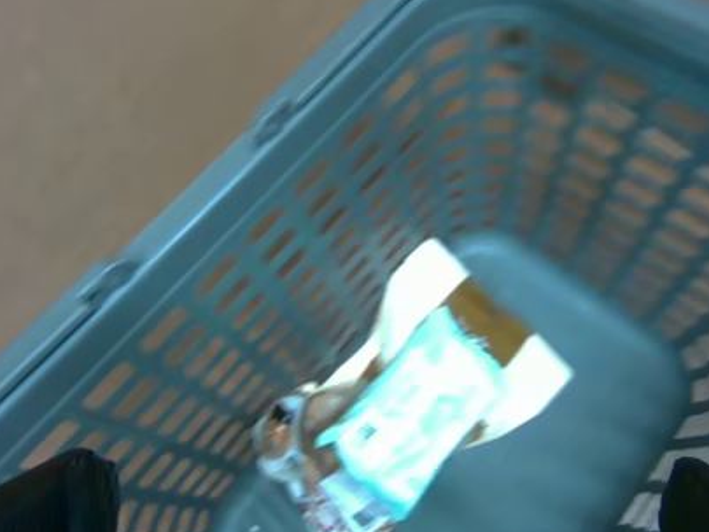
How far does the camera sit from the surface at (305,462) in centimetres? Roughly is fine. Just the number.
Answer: 41
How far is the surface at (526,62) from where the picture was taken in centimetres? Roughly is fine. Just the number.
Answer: 33
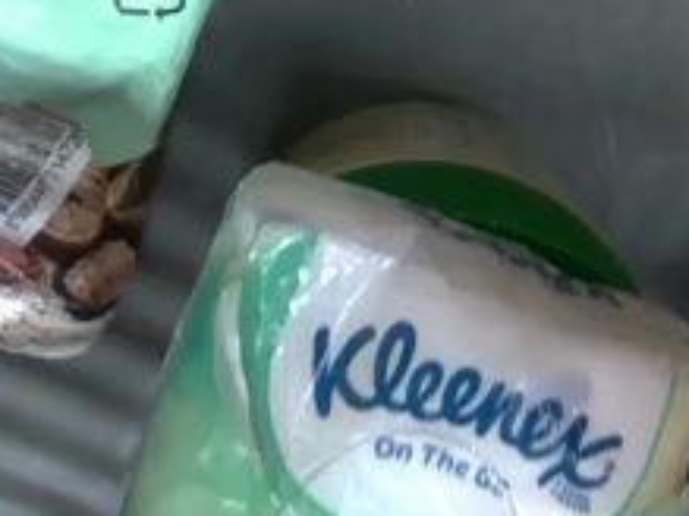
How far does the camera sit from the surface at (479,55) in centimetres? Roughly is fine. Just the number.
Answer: 19
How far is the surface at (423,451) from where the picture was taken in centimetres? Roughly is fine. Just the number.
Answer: 9
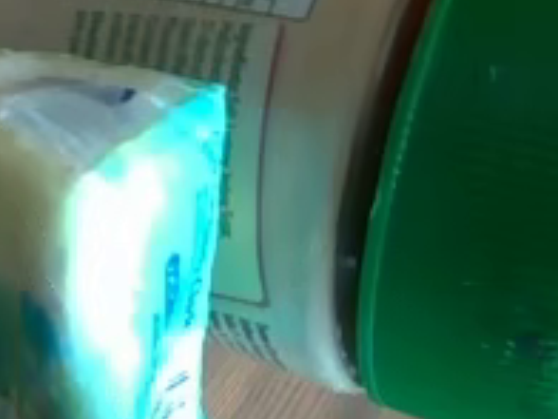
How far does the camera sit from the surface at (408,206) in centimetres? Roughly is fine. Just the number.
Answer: 9
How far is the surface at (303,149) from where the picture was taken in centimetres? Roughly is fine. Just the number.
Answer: 10
